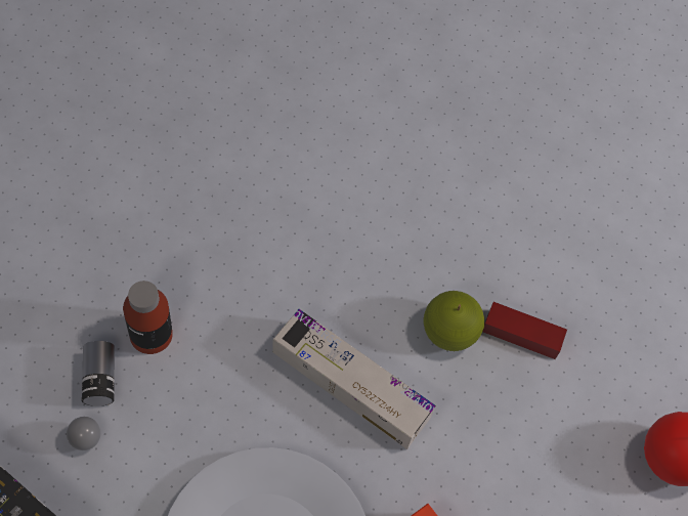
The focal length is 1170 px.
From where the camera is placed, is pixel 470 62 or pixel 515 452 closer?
pixel 515 452

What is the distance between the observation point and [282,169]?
1.364m

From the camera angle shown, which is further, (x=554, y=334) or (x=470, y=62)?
(x=470, y=62)

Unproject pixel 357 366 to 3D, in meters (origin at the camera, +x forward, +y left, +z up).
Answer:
(1.219, -0.014, -0.113)

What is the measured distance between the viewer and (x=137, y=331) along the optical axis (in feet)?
3.923

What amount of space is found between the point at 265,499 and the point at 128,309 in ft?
0.780

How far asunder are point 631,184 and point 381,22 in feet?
1.216

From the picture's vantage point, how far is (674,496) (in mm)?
1222

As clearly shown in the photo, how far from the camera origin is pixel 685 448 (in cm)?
117.3

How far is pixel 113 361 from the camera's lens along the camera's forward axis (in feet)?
4.003

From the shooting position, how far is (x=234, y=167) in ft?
4.464

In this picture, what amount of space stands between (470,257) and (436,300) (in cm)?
10.5

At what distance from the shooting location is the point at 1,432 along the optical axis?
1200 mm

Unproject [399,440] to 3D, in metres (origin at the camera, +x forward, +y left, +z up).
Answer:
(1.216, -0.058, -0.191)

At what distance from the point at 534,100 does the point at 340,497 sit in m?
0.556

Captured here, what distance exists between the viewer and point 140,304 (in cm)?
116.2
